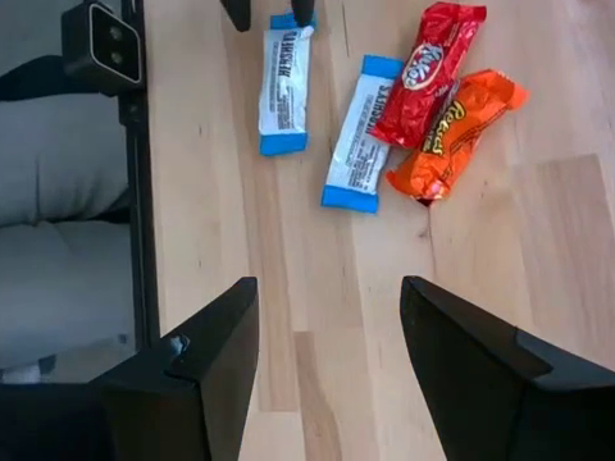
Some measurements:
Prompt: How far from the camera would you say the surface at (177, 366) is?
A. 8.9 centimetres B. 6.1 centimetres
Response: B.

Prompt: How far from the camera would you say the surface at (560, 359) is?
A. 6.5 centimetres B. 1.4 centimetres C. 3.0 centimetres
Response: A.

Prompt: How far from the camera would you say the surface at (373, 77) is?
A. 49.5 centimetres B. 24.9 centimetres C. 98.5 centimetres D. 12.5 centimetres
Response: B.

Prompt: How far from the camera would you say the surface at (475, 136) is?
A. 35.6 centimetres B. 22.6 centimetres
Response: B.

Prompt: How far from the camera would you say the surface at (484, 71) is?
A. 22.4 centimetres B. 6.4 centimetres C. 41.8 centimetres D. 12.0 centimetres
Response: A.

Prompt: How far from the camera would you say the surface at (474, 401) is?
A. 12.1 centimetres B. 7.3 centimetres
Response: B.

